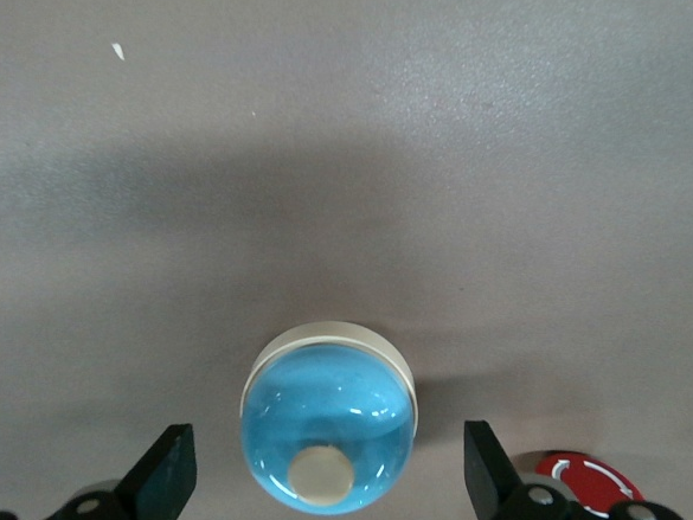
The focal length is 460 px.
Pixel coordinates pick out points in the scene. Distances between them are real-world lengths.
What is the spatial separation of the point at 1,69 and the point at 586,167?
19.1 cm

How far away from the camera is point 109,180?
15.5cm

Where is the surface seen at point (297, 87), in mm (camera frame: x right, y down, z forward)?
(-15, -55, 146)

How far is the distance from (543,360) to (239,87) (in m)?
0.142

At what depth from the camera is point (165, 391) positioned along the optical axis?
17.5 cm

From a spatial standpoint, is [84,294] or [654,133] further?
[84,294]

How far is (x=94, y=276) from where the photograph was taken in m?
0.164

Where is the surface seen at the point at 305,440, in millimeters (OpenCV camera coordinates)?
(-12, 54, 137)

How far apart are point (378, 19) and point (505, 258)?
0.288ft

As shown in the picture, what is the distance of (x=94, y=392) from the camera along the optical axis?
17.6 centimetres

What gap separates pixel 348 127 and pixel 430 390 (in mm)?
100

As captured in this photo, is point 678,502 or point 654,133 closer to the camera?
point 654,133

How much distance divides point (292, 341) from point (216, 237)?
0.145ft

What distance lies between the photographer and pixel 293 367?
145 millimetres

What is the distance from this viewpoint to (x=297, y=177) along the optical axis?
0.501 feet

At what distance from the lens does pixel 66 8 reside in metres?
0.142

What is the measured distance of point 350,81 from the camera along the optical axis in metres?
0.144

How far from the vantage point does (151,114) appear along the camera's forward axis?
0.149 meters

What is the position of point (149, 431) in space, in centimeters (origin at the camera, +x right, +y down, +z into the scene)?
(-7.7, 6.7, 17.9)

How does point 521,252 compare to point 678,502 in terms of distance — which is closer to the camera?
point 521,252

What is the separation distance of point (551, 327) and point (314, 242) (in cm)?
9.1
